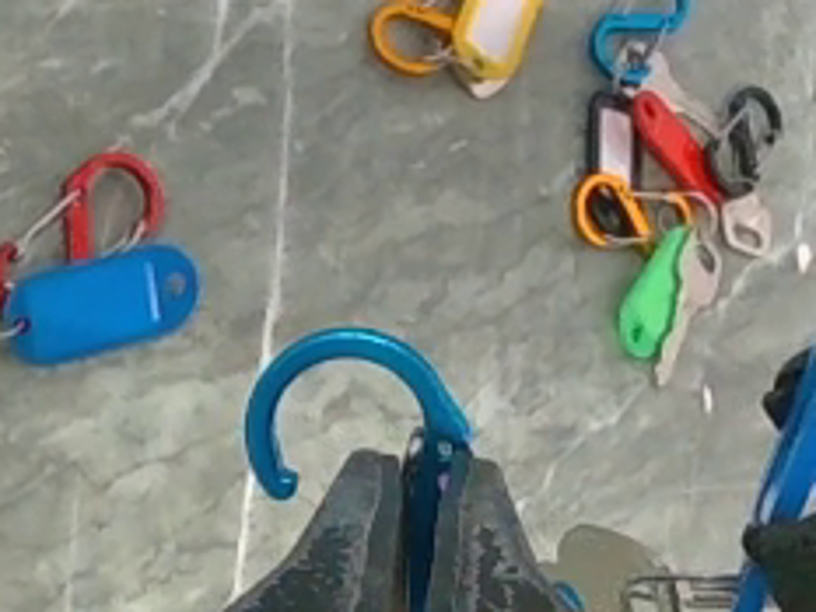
1. To stop the glossy blue plastic tag at (78,312) from being pushed sideways into the shiny metal key at (698,260), which side of the glossy blue plastic tag at (78,312) should a stopper go on, right or left, as the camera sees it?
Right
2. A sideways reach starts at the blue carabiner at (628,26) and ends at the glossy blue plastic tag at (78,312). Which image direction is that, right or left?
Left
3. Suppose I mirror this picture across its vertical axis. Would the blue carabiner then appear on the right or left?
Left
